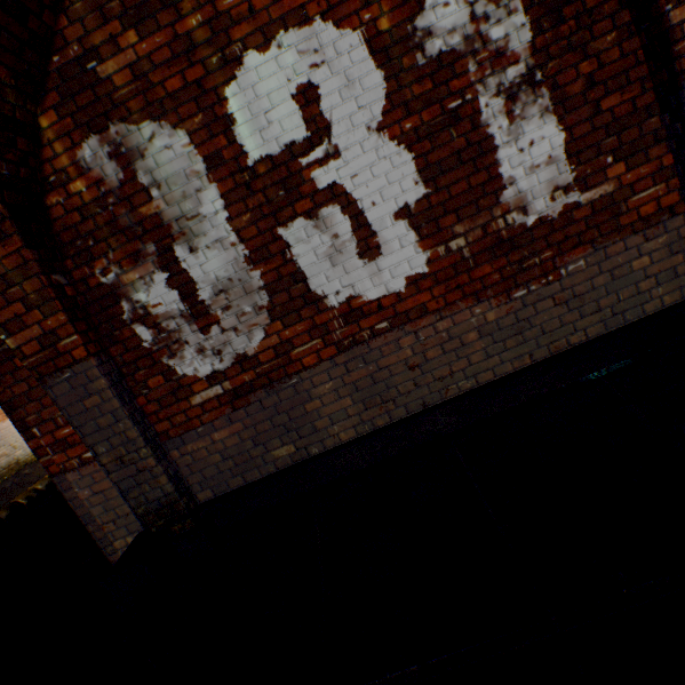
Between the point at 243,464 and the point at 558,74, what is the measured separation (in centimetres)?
385

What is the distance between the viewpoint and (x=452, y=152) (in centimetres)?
270

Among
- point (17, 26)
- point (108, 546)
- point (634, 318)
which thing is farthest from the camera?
point (108, 546)

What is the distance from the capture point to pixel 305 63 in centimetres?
258

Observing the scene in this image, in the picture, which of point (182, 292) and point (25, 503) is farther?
point (25, 503)

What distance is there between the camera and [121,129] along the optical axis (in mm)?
2657

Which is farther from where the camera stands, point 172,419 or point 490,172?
point 172,419

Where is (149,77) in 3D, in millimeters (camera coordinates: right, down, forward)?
(-1352, -1855, 2591)

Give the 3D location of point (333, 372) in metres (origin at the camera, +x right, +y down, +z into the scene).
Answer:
(-0.07, 0.25, 3.04)

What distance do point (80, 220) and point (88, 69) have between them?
1022 mm

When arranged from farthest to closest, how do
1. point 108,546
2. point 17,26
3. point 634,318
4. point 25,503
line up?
1. point 25,503
2. point 108,546
3. point 634,318
4. point 17,26

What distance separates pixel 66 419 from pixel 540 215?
402cm

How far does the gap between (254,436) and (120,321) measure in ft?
4.69

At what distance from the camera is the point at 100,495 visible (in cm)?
315

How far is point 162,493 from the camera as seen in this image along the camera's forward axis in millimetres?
3053

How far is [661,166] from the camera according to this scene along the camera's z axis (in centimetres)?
273

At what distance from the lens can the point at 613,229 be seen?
111 inches

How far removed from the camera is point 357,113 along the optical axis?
2.65 meters

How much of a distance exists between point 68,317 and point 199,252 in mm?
1073

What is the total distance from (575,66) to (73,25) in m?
3.47

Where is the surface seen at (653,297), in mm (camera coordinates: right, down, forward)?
(2481, -352, 2933)

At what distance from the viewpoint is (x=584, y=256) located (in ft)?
9.40
